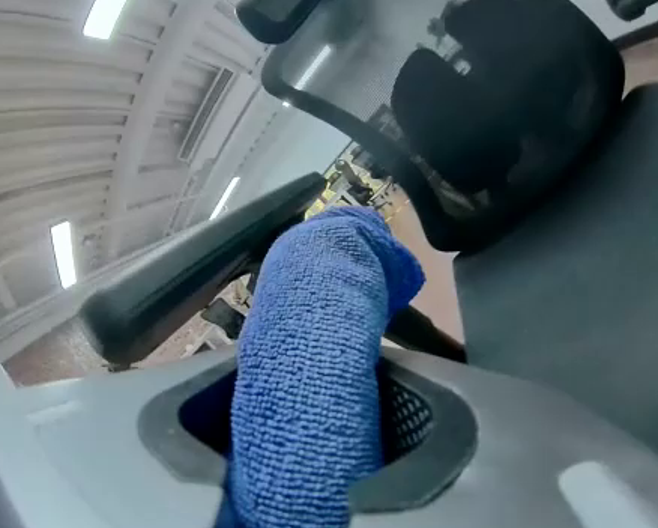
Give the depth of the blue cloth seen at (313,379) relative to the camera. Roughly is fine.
0.06 metres
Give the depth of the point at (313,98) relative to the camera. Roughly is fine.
0.37 metres
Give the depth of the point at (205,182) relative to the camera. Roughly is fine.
3.62 metres
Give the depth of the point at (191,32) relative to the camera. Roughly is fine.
1.15 metres
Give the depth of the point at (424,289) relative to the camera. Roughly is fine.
1.25 metres
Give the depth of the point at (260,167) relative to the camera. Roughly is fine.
4.84 metres
